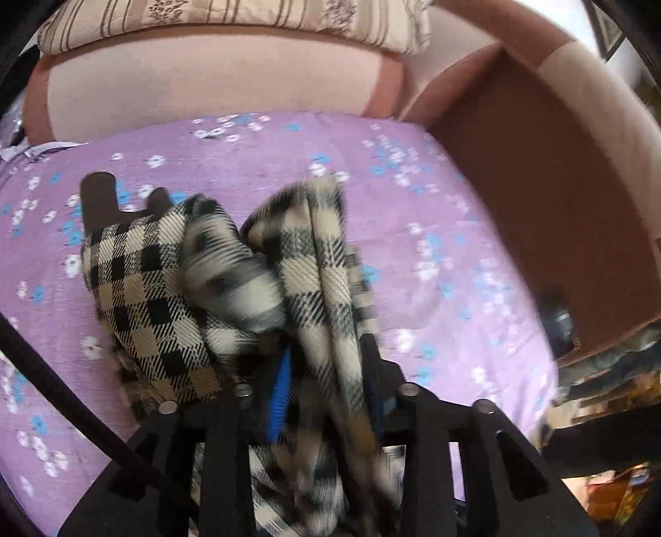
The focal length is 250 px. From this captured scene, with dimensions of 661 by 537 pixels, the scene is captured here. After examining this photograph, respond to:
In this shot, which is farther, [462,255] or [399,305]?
[462,255]

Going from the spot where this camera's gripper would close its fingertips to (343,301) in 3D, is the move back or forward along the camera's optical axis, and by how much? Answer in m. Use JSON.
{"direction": "back", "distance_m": 0.037}

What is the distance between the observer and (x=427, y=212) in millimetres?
394

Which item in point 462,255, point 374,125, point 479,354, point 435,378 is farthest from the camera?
point 374,125

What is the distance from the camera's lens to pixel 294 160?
33.6 cm

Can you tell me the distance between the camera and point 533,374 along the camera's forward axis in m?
0.354

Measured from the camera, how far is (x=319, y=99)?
399 millimetres

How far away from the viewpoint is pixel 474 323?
34.0 centimetres

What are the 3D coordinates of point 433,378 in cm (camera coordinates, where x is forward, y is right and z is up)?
(28.0, 13.1, -12.6)

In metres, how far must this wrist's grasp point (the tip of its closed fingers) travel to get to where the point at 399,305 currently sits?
0.193

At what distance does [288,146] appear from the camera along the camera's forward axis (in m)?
0.346

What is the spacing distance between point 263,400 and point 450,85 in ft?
2.265

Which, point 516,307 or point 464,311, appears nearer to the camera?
point 464,311

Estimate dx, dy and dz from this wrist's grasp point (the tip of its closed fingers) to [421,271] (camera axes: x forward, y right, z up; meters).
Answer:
(0.207, 0.129, 0.043)

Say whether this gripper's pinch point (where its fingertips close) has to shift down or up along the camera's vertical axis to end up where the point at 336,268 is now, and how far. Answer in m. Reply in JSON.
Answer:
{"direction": "up", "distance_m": 0.038}

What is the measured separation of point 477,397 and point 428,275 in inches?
7.66

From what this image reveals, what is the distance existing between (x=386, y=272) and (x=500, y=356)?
249 millimetres

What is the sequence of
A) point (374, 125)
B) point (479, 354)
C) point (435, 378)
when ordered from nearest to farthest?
point (435, 378) → point (479, 354) → point (374, 125)

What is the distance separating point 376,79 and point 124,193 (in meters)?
0.494

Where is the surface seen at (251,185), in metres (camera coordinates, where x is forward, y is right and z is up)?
(0.294, -0.096, 0.114)

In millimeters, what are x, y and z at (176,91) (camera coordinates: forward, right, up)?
(267, -240, 292)

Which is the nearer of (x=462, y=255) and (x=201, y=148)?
(x=201, y=148)

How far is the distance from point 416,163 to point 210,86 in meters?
0.408

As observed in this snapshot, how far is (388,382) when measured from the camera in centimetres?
8.0

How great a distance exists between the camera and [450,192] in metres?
0.458

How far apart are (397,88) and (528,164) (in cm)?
34.7

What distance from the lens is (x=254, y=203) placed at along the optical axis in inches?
11.21
